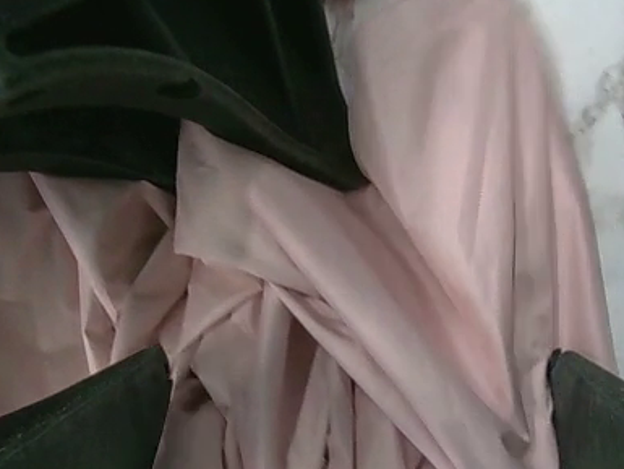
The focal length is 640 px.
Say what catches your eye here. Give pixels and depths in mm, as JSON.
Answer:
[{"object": "loose fabric", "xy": [349, 378], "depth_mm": 158}]

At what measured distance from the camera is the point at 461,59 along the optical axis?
162 mm

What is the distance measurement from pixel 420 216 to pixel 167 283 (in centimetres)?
7.2

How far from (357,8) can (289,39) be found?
6.6 cm

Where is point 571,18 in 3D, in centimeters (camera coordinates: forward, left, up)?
(17.2, -7.1, 5.9)

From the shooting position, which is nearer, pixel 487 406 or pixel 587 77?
pixel 487 406

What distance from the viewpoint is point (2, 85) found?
0.099m

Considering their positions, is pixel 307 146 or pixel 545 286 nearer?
pixel 545 286

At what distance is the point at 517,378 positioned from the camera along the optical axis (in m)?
0.139

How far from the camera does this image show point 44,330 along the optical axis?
18.1 centimetres

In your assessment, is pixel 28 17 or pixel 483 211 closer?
pixel 28 17

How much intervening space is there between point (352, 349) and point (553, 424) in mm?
49

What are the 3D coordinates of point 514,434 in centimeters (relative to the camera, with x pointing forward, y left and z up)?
(13.5, -4.5, -4.5)

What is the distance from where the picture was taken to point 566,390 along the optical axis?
129 millimetres

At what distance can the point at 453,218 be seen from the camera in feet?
0.483

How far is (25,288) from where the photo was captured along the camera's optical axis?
18.1 cm

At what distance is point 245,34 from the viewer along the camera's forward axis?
0.517 ft

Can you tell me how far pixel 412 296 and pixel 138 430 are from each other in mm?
68
